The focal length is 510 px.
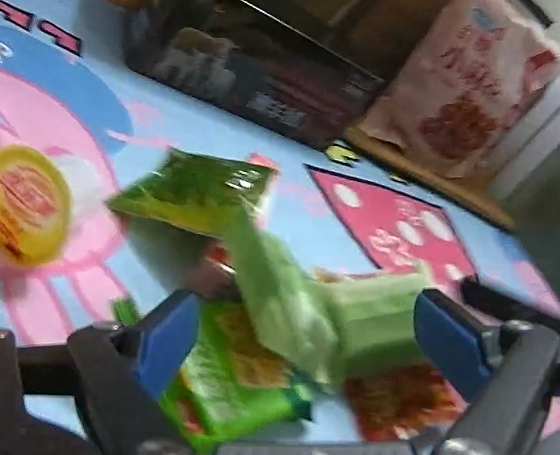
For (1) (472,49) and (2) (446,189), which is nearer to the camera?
(1) (472,49)

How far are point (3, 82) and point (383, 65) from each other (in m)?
0.454

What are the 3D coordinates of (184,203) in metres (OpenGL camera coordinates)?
(-0.047, 0.011, -0.249)

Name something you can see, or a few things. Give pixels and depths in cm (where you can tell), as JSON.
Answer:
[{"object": "pale green packet", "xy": [302, 314]}, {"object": "yellow-lidded cup", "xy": [25, 206], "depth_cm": 18.0}]

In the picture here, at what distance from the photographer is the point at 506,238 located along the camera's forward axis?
0.625m

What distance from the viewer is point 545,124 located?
732 millimetres

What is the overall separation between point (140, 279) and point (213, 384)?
0.062m

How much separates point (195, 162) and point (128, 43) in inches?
5.88

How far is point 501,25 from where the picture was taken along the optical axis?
498mm

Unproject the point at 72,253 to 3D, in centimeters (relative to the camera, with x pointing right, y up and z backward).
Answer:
(-8.8, -1.2, -20.6)

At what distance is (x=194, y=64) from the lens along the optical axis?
0.355 meters

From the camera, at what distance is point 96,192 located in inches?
9.43

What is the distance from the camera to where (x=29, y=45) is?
282 mm

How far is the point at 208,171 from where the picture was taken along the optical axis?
10.41 inches

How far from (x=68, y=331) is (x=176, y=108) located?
20.6 cm

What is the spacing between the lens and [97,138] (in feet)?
0.875

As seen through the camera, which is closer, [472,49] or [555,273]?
[472,49]

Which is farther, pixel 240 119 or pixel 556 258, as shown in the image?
pixel 556 258
